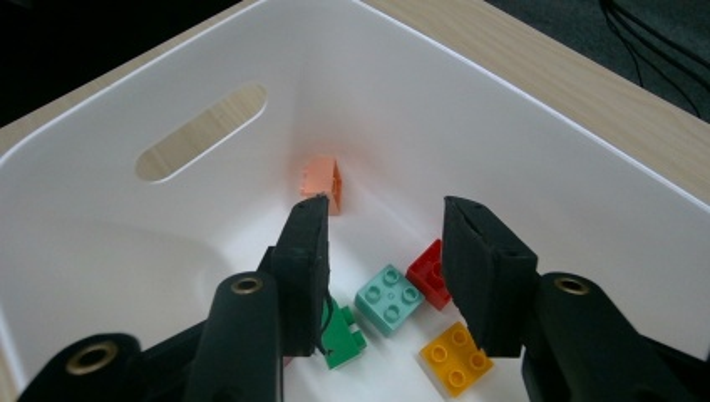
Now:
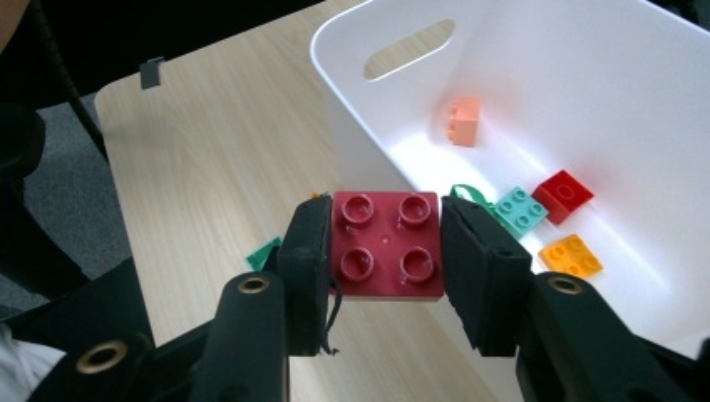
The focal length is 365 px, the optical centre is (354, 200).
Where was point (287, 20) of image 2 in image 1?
[122, 68]
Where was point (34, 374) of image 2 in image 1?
out of view
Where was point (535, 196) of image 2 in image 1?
[409, 277]
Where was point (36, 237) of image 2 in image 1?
out of view
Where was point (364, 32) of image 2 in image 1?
[104, 135]
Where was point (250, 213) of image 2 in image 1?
hidden
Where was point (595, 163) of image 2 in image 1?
hidden
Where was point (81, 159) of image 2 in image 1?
out of view
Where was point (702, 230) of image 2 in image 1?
hidden
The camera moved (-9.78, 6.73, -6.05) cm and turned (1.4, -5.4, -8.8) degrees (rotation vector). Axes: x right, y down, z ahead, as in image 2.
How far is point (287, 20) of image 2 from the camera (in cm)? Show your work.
Match in image 1: (122, 68)
Lens distortion: small
Corrected for the turn = (122, 68) rotated by (-1.4, 5.4, 8.8) degrees = (190, 55)
Disparity in x = 190 - 287 = -97 px
Pixels from centre = 190 - 354 = -164 px
Depth = (focal length * move right - pixels from centre * move ahead) / disparity = (365 * (-9.78) - (-164) * (-6.05)) / (-97) = (-3569.7 - 992.2) / (-97) = -4561.9 / (-97) = 47.0 cm
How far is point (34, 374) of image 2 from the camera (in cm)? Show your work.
Match in image 1: out of view, so can't triangulate
Estimated depth: about 29.8 cm
